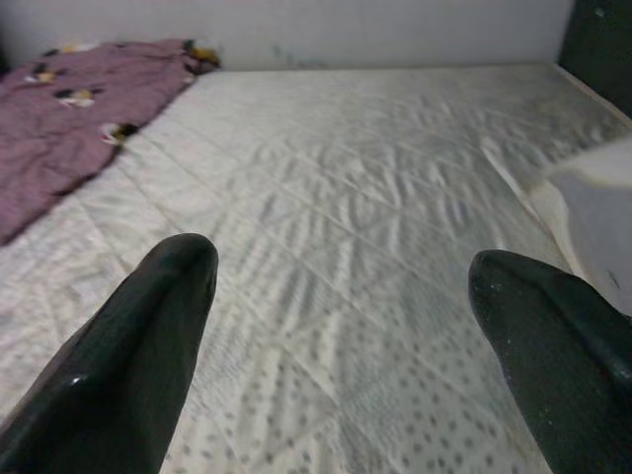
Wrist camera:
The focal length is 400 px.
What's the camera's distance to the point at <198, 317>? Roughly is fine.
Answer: 0.09 m
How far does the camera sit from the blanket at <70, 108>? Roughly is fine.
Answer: 1.04 m
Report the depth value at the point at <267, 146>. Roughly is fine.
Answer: 0.84 m
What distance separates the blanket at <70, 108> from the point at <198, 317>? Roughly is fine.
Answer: 1.20 m
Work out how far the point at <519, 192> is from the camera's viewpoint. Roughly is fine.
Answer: 0.66 m
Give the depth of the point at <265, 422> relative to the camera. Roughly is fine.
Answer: 0.37 m
